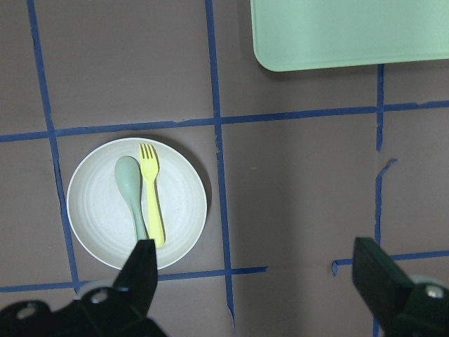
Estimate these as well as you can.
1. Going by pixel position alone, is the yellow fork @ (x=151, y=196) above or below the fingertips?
The yellow fork @ (x=151, y=196) appears above the fingertips in the image.
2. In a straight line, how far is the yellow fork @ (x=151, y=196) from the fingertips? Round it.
The yellow fork @ (x=151, y=196) is 14 in away.
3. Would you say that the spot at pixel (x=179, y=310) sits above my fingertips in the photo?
No.
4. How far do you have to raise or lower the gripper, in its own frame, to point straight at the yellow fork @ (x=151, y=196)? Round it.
It's 3 in down.
